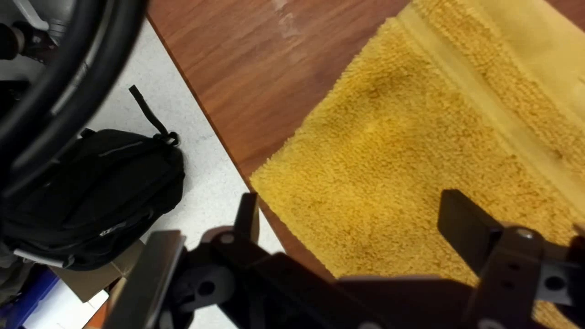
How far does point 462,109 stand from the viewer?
0.168 metres

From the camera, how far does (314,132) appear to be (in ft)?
0.641

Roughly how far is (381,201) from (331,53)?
0.304ft

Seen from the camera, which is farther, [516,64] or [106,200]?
[106,200]

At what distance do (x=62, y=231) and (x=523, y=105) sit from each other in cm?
86.4

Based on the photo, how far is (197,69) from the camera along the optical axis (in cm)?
21.8

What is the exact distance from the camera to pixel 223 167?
1.062 metres

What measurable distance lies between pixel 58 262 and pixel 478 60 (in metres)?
0.929

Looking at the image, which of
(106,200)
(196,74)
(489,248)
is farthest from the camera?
(106,200)

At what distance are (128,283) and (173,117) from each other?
103.4 cm

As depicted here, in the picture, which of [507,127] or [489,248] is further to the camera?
[507,127]

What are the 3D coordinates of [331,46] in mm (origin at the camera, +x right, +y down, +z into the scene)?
(22, -70, 198)

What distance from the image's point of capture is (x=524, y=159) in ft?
0.546

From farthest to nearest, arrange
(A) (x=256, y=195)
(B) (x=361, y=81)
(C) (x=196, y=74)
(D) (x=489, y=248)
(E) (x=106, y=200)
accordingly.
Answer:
(E) (x=106, y=200)
(C) (x=196, y=74)
(B) (x=361, y=81)
(A) (x=256, y=195)
(D) (x=489, y=248)

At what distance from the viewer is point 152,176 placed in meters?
0.945

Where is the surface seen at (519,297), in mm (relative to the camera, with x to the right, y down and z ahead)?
(54, 31, 79)

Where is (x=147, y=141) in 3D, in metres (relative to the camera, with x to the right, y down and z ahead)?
(-0.445, -0.073, 1.029)

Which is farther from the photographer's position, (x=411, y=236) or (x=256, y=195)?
(x=411, y=236)

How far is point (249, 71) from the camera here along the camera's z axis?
0.212m

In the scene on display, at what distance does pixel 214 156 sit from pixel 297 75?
0.887 metres

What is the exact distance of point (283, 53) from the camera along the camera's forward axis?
20.5 cm

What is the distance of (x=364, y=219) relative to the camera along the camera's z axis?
0.202 m
